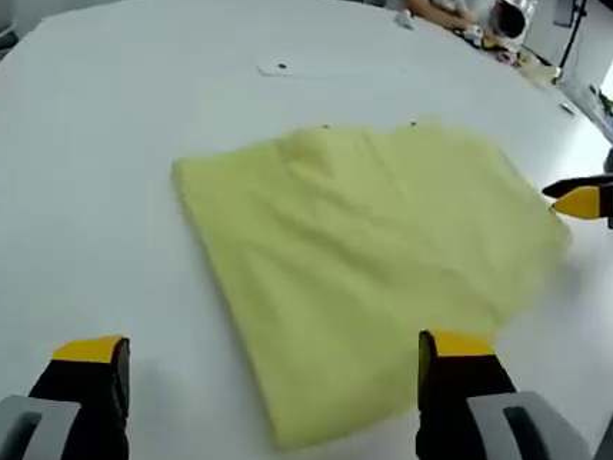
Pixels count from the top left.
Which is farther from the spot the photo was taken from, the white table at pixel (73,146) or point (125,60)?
point (125,60)
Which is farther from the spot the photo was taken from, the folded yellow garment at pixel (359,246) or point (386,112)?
point (386,112)
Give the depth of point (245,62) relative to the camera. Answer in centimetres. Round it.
34
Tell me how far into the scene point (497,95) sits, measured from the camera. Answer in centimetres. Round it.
54
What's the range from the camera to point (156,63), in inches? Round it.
12
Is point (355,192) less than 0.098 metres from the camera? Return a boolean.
False
